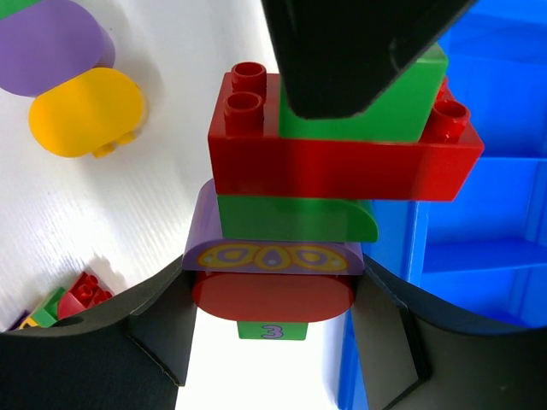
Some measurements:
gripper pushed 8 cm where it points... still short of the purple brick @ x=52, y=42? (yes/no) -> Yes
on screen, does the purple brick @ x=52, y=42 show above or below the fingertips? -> In the 2D image, the purple brick @ x=52, y=42 is above the fingertips.
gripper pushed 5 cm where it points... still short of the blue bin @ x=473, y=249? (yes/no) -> Yes
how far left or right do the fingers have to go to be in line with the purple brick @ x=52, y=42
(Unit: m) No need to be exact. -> 0.12 m left to line up with the purple brick @ x=52, y=42.
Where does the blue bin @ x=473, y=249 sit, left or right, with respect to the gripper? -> Right, judging by the image.
